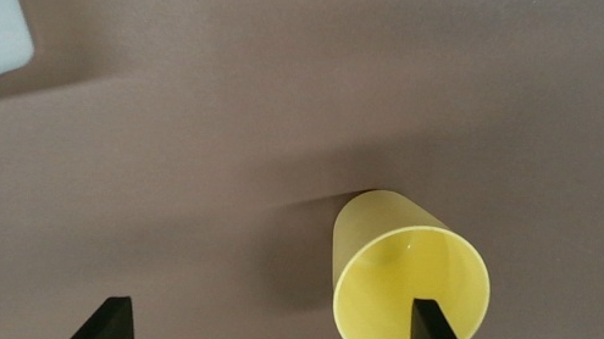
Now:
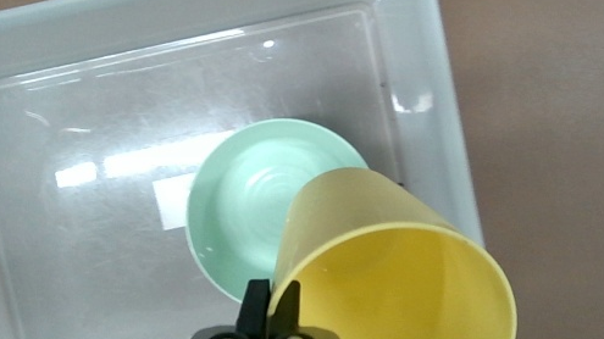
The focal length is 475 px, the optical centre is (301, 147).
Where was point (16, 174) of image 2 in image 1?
out of view
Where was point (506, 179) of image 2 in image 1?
out of view
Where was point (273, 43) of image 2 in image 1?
out of view
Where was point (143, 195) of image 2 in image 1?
out of view
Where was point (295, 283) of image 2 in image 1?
on the gripper
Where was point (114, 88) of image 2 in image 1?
out of view
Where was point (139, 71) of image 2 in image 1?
out of view
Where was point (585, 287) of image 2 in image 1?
[233, 45]
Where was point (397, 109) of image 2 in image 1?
out of view
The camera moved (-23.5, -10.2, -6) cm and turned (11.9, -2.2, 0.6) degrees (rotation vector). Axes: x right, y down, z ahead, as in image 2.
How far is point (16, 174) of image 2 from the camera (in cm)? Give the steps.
Match in image 1: out of view, so can't triangulate
Depth by eye ≈ 33.0 cm
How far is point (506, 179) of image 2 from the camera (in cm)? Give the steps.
Match in image 1: out of view, so can't triangulate
Depth by eye ≈ 33.7 cm
